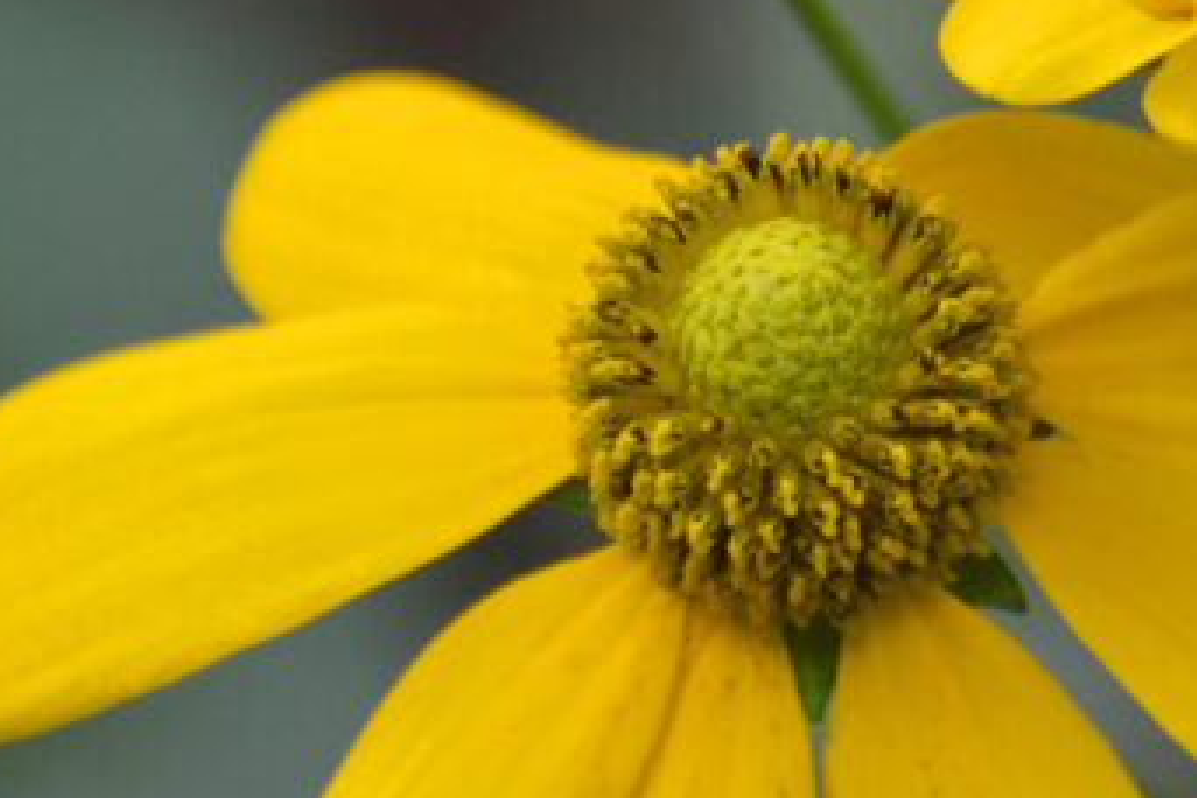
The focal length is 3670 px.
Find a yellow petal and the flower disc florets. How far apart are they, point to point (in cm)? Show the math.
Yellow petal: pixel (211, 502), depth ~ 14.8 cm
Flower disc florets: pixel (796, 383), depth ~ 14.1 cm
Offset across the image ~ 2.4 cm
Depth offset = 14.8 - 14.1 = 0.7 cm
Distance = sqrt(offset across the image**2 + depth offset**2) = sqrt(2.4**2 + 0.7**2) = 2.5 cm
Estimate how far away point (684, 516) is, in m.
0.143
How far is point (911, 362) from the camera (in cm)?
14.3
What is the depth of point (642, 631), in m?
0.145
